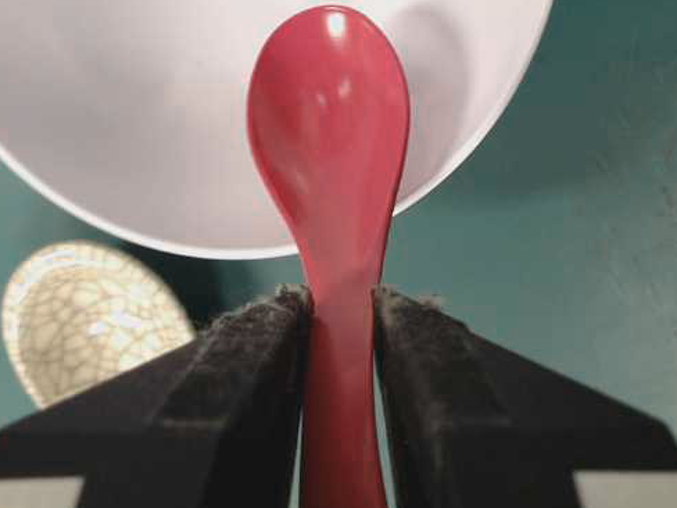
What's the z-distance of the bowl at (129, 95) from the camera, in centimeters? Roughly 24.5 cm from the viewpoint.
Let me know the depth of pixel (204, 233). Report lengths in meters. Close to 0.222 m.
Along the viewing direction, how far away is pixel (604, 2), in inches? Pixel (604, 2) sits about 9.8 in away.
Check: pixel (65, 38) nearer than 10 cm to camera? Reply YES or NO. NO
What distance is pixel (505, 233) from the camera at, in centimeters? I'd say 27.5 cm.
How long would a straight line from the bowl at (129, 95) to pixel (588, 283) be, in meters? Looks like 0.146 m.
